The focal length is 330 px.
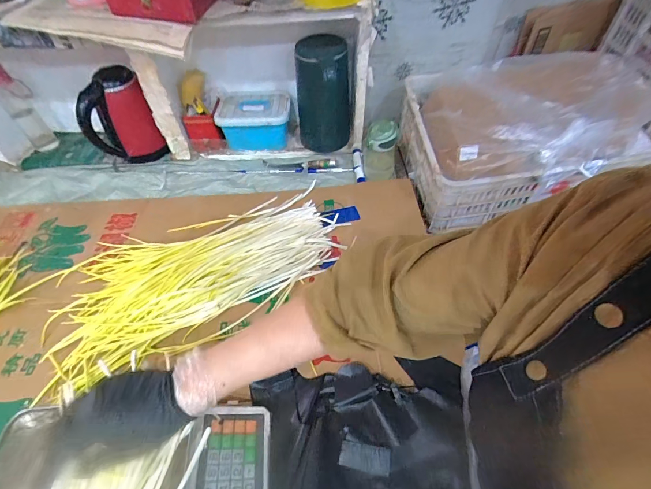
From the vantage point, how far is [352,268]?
1.175ft

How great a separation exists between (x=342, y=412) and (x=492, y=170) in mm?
614

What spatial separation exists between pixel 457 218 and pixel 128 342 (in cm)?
75.2

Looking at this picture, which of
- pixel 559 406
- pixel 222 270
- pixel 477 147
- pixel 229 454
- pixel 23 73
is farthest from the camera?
pixel 23 73

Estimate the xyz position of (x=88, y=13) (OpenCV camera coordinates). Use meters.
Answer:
(-0.452, -0.438, 0.631)

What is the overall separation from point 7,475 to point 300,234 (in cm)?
55.2

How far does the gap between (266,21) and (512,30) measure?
78.8cm

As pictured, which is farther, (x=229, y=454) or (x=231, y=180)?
(x=231, y=180)

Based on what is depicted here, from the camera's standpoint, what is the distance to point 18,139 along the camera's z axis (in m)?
0.925

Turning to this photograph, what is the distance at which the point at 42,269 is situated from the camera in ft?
2.411

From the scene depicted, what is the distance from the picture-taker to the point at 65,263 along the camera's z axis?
29.32 inches

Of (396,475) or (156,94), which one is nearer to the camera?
(396,475)

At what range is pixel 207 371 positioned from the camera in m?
0.327

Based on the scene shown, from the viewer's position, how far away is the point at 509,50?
1070 mm

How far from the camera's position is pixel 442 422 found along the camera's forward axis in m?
0.506

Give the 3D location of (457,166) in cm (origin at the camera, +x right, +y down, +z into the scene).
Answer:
(31.1, -18.5, 78.4)

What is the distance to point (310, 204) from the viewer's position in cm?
82.0

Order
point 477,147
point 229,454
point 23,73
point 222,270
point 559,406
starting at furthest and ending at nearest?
point 23,73
point 477,147
point 222,270
point 229,454
point 559,406

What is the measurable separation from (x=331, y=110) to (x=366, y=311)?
0.669m

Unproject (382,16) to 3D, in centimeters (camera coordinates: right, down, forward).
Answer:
(13.7, -54.4, 79.3)

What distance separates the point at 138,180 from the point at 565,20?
133.3 cm

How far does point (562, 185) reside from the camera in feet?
2.471

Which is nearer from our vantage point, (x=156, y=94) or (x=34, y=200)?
(x=156, y=94)
